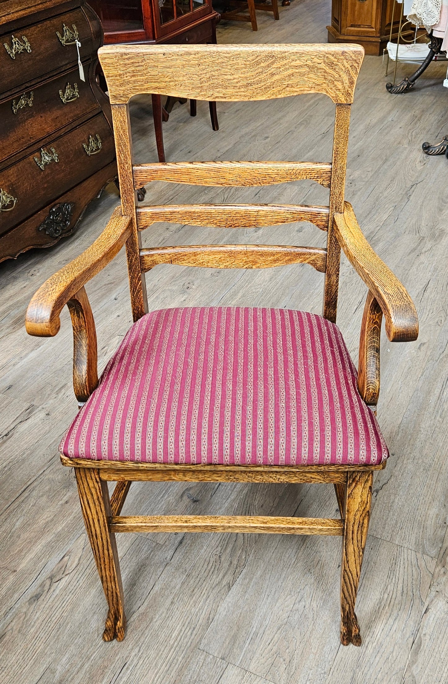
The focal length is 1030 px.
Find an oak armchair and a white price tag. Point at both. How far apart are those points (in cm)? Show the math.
Oak armchair: pixel (227, 352), depth ≈ 175.1 cm
White price tag: pixel (79, 62), depth ≈ 295.9 cm
Offset in the image plane ≈ 92.6 cm
Depth offset = 295.9 - 175.1 = 120.8 cm
Straight-line distance = √(offset in the image plane² + depth offset²) = √(92.6² + 120.8²) = 152.2 cm
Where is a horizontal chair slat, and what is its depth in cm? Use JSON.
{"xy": [229, 70], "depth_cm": 172.4}
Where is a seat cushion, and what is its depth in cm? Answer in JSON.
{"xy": [229, 395], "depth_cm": 165.6}
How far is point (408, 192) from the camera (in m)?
3.399
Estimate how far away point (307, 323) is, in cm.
182.9
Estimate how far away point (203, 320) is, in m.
1.837
